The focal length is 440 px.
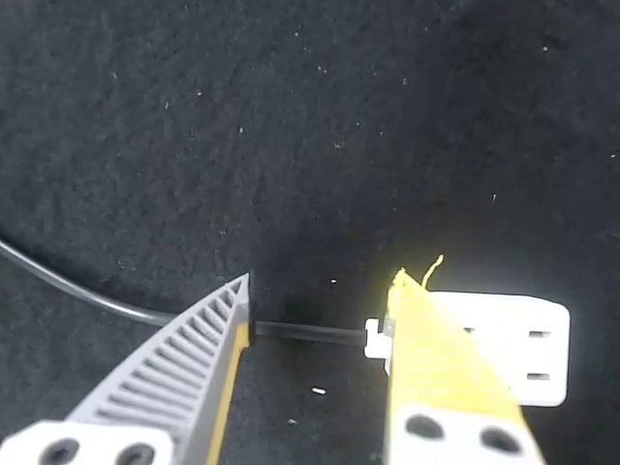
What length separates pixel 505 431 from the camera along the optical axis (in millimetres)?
74

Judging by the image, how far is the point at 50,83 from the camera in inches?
5.57

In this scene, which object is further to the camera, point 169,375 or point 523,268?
point 523,268

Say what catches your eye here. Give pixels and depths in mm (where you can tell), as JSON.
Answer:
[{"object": "thin black cable", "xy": [299, 333]}, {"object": "white outlet socket", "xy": [518, 350], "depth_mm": 127}]

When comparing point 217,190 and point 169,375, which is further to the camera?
point 217,190

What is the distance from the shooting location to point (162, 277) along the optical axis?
0.14 m

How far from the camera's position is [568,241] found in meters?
0.15

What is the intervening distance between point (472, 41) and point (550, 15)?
3.0cm

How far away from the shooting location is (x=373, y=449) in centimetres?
14.0

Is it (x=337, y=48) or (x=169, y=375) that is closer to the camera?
(x=169, y=375)

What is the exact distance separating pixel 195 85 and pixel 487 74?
0.322 ft

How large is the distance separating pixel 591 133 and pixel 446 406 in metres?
0.12

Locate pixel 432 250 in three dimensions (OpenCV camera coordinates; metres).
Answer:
(0.044, 0.008, 0.146)

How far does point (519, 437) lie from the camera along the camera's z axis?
0.237ft

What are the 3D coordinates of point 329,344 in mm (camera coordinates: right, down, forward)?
(10, 38, 142)

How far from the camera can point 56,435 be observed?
70mm

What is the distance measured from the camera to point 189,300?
14.0cm
